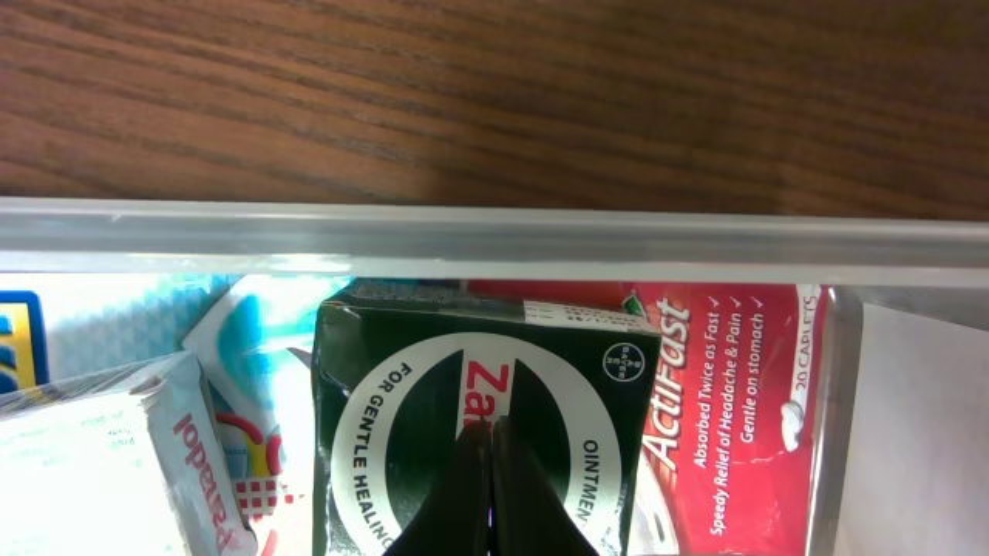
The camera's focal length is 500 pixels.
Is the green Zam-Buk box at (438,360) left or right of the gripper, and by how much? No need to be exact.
10 millimetres to the left
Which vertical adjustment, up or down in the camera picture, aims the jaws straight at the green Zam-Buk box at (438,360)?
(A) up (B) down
A
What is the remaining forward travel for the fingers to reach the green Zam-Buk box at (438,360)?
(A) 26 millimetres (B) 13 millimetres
B
